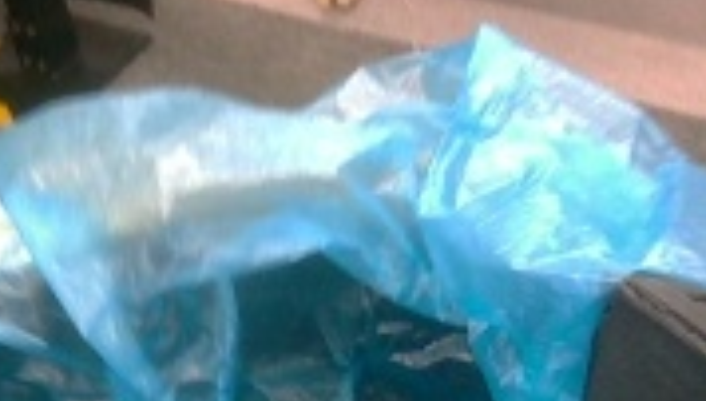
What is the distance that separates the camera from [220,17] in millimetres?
1778

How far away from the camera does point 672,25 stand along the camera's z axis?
1.744 m

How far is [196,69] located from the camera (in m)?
1.657

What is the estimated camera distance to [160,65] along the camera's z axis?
1.666 meters

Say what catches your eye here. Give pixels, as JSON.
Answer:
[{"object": "crumpled blue bag", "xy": [315, 240]}]

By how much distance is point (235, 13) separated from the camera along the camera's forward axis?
70.21 inches

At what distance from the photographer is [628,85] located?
1620 millimetres

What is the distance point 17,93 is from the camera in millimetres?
1560
